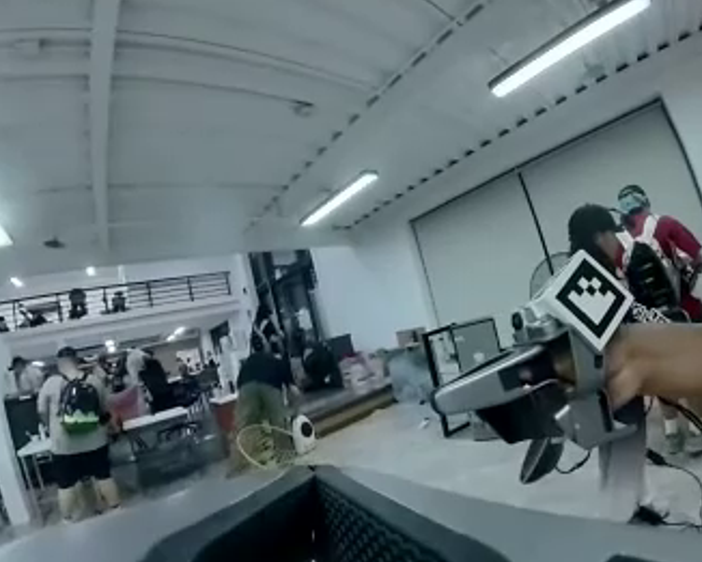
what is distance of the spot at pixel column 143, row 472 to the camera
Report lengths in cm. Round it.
285 centimetres.
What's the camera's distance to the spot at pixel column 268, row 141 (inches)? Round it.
Around 102 inches.
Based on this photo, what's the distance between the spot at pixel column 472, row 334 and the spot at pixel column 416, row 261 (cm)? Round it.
It's about 221 centimetres.
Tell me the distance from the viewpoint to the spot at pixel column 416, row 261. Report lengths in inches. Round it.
Around 191 inches.
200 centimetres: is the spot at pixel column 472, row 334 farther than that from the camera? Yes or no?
yes
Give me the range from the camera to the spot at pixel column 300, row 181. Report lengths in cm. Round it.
343 centimetres.
